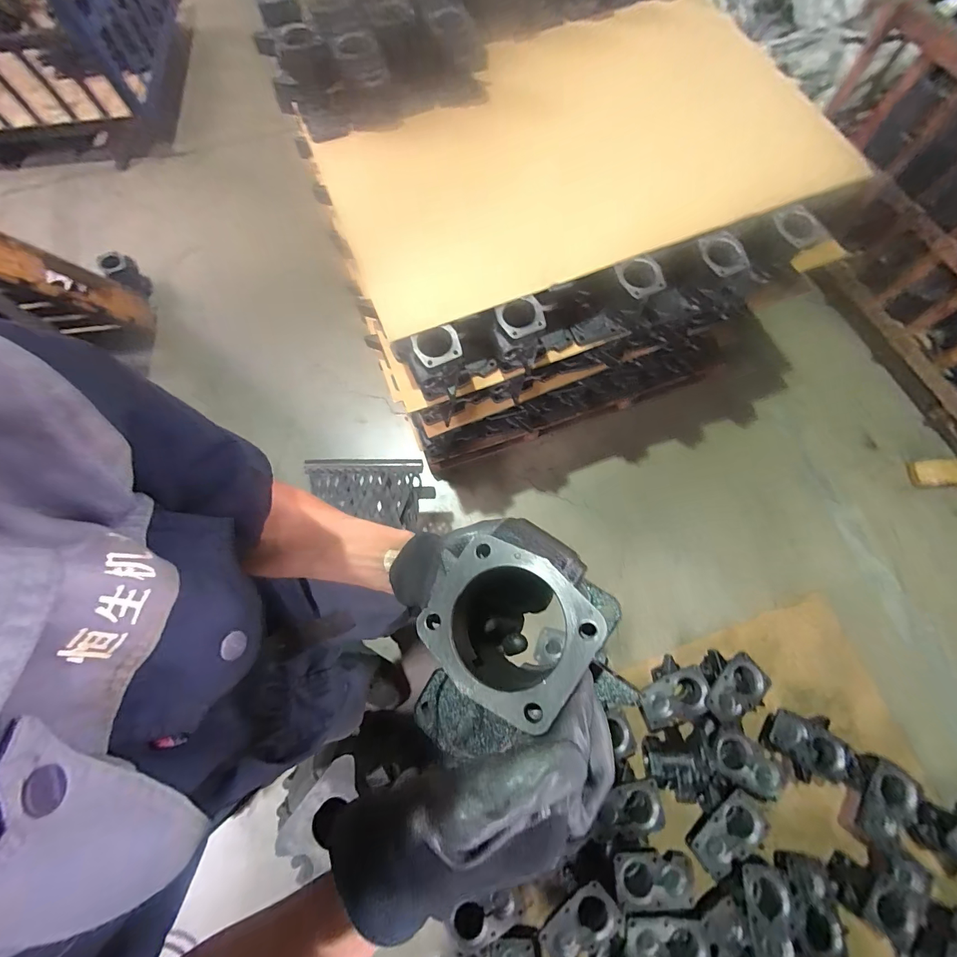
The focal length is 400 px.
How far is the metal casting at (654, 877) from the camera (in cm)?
97.6
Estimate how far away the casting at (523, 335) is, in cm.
86.7
